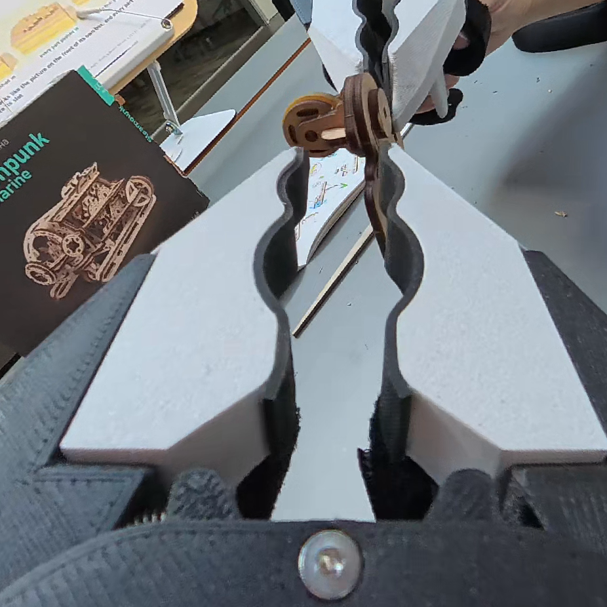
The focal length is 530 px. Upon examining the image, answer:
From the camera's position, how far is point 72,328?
0.283 ft

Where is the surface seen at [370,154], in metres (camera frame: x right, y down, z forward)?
(0.020, -0.044, 0.146)

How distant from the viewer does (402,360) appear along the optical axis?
77mm

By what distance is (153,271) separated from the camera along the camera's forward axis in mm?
94

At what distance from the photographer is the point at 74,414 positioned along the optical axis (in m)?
0.075

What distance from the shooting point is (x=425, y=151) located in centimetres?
35.5

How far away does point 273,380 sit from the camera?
77 mm

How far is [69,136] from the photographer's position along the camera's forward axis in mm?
427

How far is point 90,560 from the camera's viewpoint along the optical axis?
0.059 meters

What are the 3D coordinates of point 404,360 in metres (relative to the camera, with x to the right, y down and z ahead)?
(0.015, 0.007, 0.077)

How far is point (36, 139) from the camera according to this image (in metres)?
0.412
